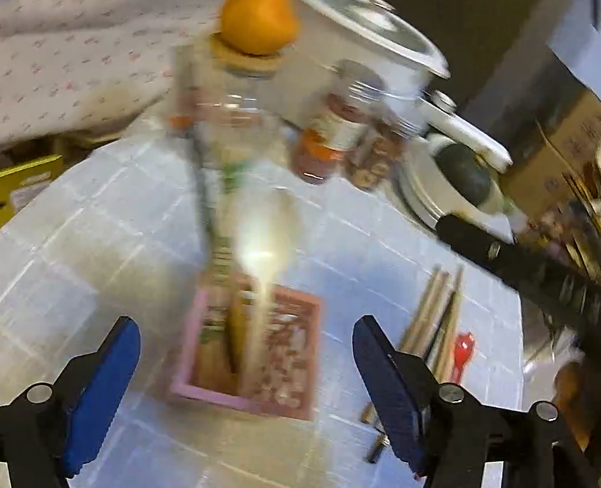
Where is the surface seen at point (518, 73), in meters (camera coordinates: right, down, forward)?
(0.604, -0.440, 0.753)

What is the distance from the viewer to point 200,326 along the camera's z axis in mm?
181

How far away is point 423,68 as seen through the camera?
0.39 m

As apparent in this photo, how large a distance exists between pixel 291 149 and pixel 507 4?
579mm

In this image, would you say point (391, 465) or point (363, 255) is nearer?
point (391, 465)

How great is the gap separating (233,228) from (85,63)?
44.1 cm

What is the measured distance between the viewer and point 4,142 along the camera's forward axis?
376 mm

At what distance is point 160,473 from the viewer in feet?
0.67

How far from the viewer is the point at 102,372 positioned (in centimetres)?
8.2

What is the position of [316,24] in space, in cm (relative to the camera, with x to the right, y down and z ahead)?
(2.7, -25.7, 36.7)

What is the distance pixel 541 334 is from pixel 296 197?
22.92 inches

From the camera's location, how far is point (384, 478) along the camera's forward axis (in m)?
0.27

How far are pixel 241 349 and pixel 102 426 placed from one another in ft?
0.45

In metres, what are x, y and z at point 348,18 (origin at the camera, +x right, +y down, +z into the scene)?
(0.069, -0.278, 0.380)

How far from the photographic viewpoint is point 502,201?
48.1cm

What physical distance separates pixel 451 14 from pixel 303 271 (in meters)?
0.67

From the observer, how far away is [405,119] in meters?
0.39

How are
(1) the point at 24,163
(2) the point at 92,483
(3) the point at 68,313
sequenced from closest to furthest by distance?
(2) the point at 92,483 < (3) the point at 68,313 < (1) the point at 24,163

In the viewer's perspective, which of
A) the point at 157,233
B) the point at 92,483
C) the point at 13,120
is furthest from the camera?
the point at 13,120

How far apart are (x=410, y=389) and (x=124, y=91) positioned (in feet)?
1.86

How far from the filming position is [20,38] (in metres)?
0.31

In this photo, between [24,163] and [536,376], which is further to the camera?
[536,376]

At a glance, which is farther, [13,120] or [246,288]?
[13,120]
